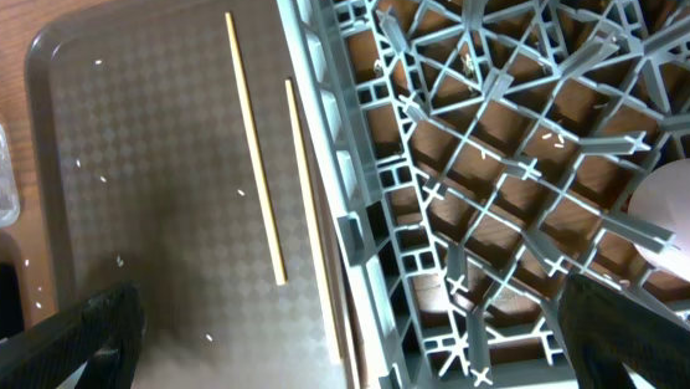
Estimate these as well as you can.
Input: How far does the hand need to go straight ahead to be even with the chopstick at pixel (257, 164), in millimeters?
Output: 245 millimeters
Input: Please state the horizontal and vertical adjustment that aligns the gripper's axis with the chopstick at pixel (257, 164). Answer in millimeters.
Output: Left: 86 millimeters and down: 75 millimeters
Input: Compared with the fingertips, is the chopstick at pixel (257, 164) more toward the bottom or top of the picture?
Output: Top
